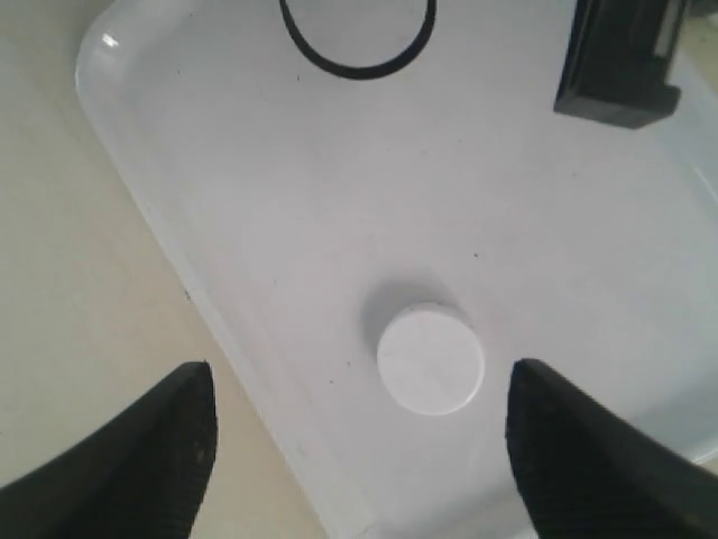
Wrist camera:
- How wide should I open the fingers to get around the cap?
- 1.6 in.
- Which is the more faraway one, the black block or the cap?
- The cap.
